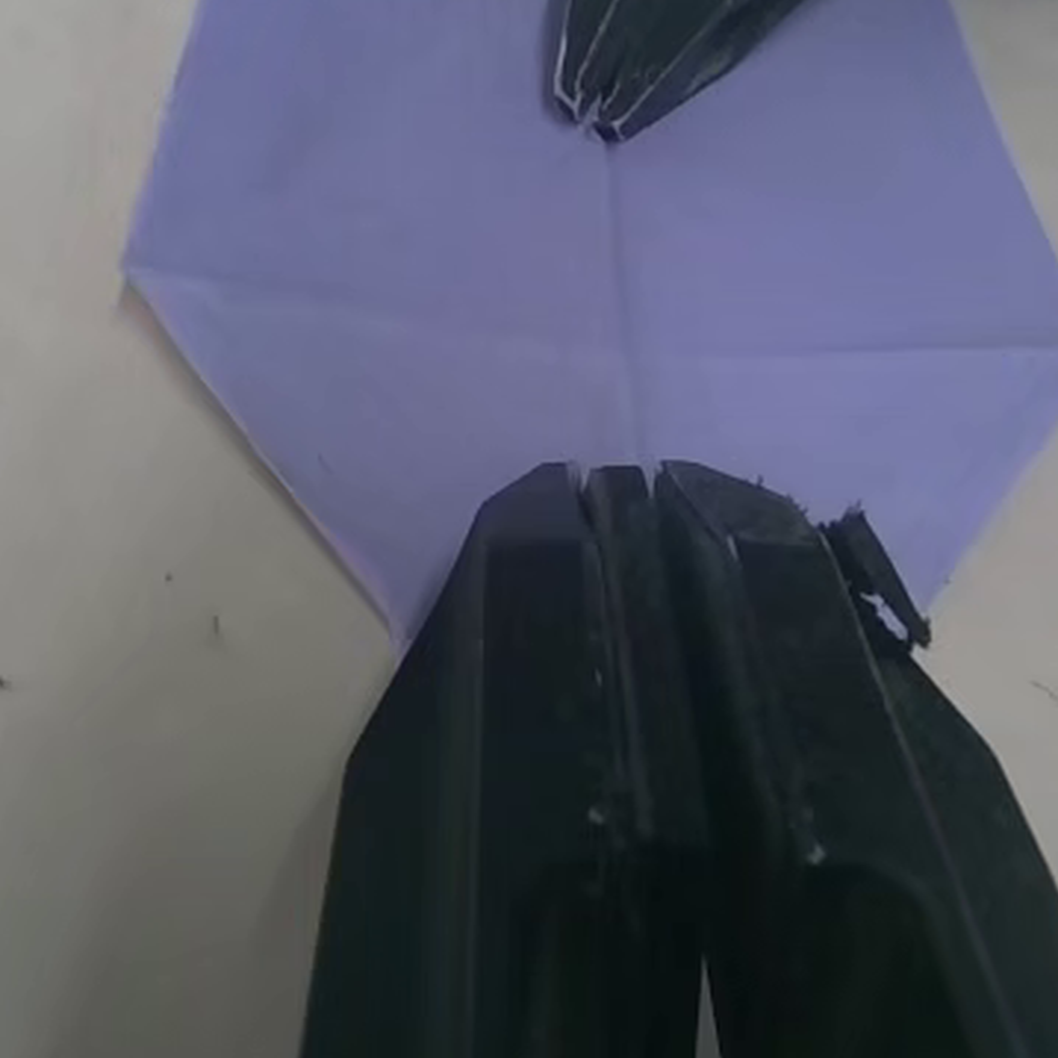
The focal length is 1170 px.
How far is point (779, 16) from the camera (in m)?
0.121
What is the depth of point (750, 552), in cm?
7.2
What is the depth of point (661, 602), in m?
0.073
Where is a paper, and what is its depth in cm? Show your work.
Location: (434, 293)
Edges: (180, 79), (1043, 435)
Apparent span = sqrt((1043 - 180)^2 + (435 - 79)^2) = 934 px
Actual span: about 9.1 cm
Depth = focal length * actual span / apparent span = 1170 * 9.1 / 934 = 11.4 cm
